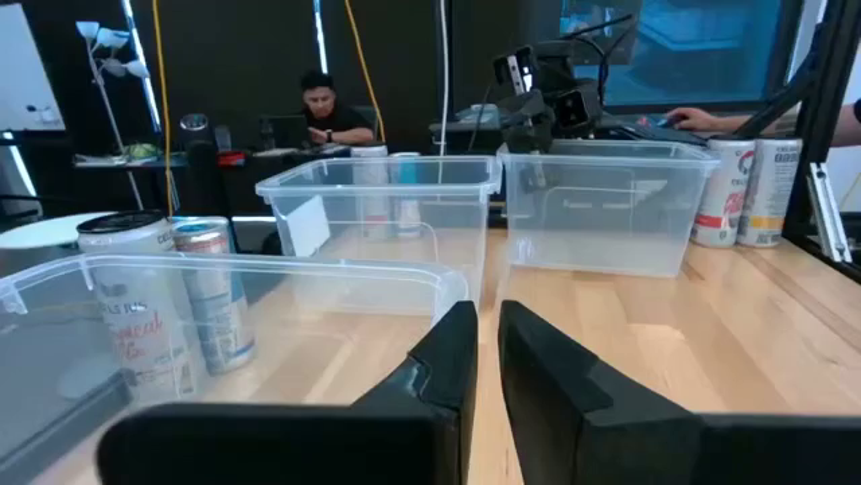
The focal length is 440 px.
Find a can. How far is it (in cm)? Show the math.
Position in the image: (778, 150)
Endpoints: (748, 187), (789, 195)
Apparent span = sqrt((789 - 748)^2 + (195 - 187)^2) = 42 px
True span ≈ 5.9 cm
Distance = focal length * true span / apparent span = 440 * 5.9 / 42 = 61.8 cm
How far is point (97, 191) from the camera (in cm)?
322.6
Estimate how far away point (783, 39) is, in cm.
290.3
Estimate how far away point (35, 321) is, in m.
0.299
